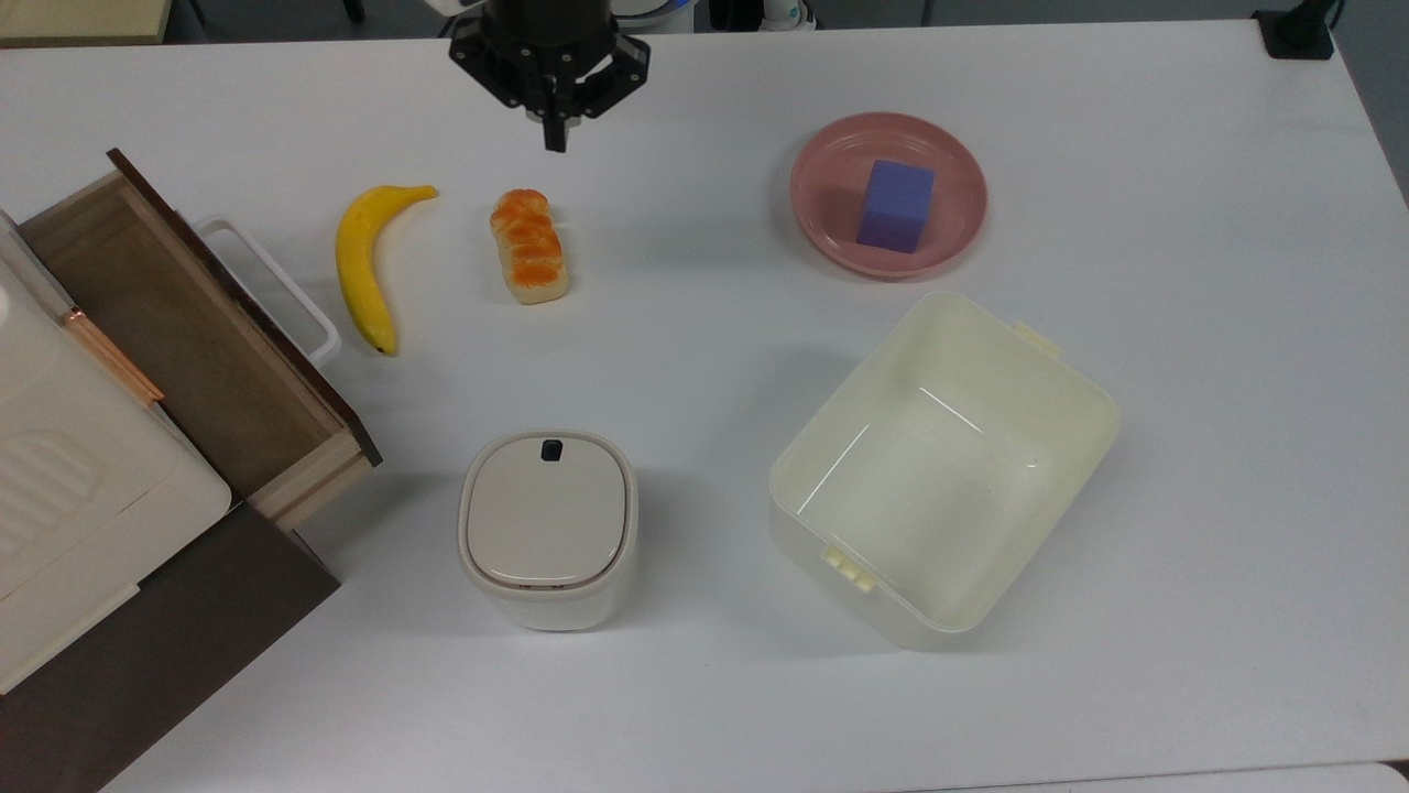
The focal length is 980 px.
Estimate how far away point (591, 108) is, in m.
0.65
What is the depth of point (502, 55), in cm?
61.4
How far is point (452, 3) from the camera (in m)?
0.49
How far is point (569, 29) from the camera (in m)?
0.56
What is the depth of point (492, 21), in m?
0.57
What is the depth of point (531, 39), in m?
0.56
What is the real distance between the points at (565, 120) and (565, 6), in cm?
13.3
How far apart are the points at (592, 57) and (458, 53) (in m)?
0.09
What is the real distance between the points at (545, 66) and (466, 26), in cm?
5.4
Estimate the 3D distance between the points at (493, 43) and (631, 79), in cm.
8.7
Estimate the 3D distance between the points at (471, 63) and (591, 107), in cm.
8.0
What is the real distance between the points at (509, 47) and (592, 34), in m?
0.06
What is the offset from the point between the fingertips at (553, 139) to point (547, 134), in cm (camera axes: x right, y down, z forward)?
-0.1, 0.1, -1.7
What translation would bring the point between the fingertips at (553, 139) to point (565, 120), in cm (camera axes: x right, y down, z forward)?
1.3, -0.5, -3.0
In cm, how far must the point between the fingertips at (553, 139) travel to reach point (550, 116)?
3.7
